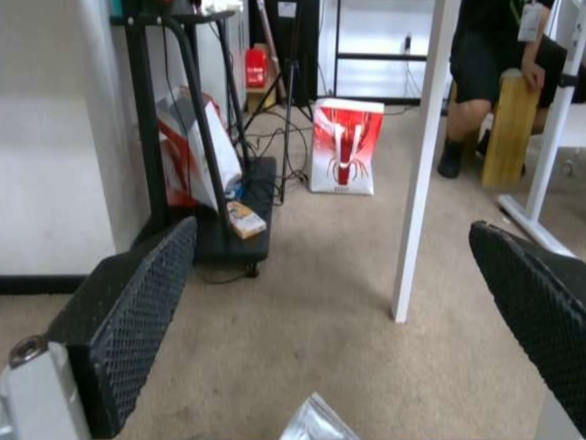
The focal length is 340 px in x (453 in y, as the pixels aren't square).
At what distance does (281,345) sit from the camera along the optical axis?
86.5cm

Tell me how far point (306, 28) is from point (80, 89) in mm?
2069

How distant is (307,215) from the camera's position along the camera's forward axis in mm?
1360

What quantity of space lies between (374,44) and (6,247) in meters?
2.579

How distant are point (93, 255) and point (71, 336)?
1.033 m

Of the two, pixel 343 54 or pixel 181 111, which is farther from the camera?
pixel 343 54

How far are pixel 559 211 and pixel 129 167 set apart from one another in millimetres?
1718

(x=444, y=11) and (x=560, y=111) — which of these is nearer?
(x=444, y=11)

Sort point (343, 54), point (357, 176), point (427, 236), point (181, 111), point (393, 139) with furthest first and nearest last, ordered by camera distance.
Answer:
point (343, 54) → point (393, 139) → point (357, 176) → point (427, 236) → point (181, 111)

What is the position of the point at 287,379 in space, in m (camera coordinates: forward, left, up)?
(0.783, 0.012, -0.280)

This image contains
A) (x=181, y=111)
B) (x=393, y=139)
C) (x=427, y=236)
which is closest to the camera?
(x=181, y=111)

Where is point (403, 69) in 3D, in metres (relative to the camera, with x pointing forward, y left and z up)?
(2.737, -0.924, 0.941)

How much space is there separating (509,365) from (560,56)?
1.262 meters

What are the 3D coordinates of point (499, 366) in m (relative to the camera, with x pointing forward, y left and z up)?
(0.788, -0.500, -0.266)

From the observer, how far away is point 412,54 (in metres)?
2.570

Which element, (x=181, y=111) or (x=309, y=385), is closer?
(x=309, y=385)

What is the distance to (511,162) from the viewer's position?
1.641 meters

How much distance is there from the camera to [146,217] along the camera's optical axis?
114.7 cm

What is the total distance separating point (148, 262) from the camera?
84 mm

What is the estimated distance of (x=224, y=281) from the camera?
1044mm

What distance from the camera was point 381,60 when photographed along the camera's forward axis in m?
2.684

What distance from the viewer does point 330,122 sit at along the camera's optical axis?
1.428 meters

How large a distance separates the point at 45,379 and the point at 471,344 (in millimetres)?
957
